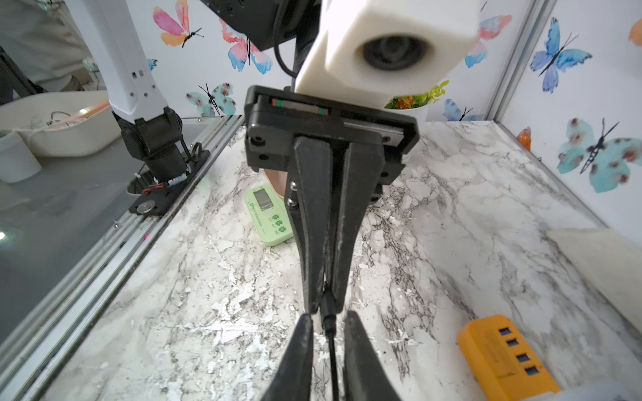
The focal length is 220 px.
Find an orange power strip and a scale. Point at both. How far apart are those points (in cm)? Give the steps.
Orange power strip: at (513, 378), depth ≈ 19.9 cm
Scale: at (266, 206), depth ≈ 38.5 cm
Gap across the image ≈ 29.9 cm
Depth gap = 38.5 - 19.9 = 18.6 cm
Straight-line distance = sqrt(gap across the image^2 + depth gap^2) = sqrt(29.9^2 + 18.6^2) = 35.2 cm
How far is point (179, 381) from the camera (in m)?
0.239
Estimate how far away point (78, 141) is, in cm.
55.6
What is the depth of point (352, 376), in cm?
6.9
